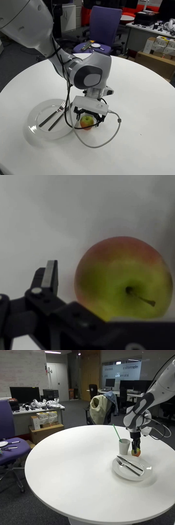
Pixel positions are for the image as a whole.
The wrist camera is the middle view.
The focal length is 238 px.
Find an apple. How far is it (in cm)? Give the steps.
Pixel: (115, 270)
Edges: (74, 279), (171, 277)
Apparent size = √((171 − 74)² + (279 − 277)²) = 97 px
Actual size ≈ 6.7 cm
Distance from the camera = focal length × actual size ÷ apparent size = 238 × 6.7 ÷ 97 = 16.4 cm
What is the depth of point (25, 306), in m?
0.115
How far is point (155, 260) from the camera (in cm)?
16.0
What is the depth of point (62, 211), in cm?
20.7
